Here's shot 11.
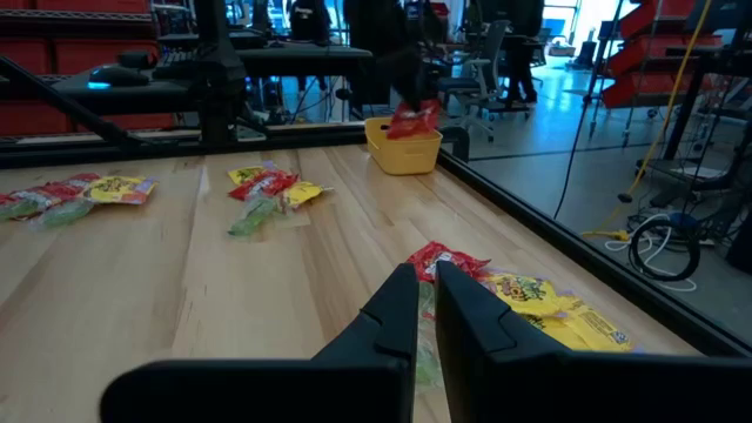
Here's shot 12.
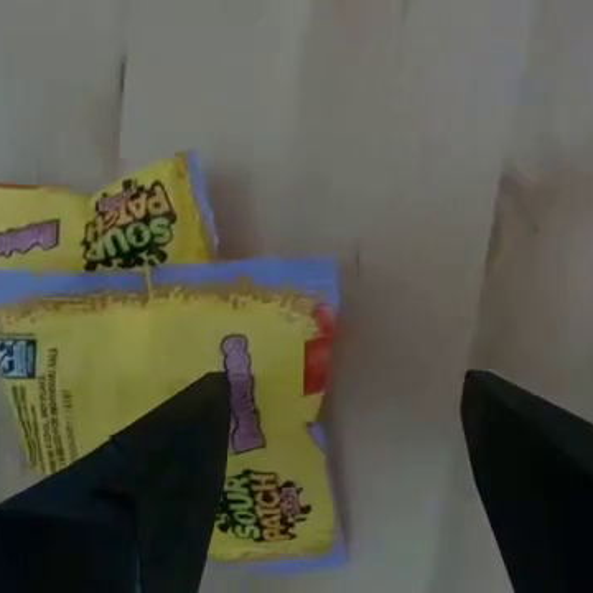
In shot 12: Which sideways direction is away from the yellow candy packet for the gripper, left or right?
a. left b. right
b. right
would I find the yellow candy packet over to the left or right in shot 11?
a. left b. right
b. right
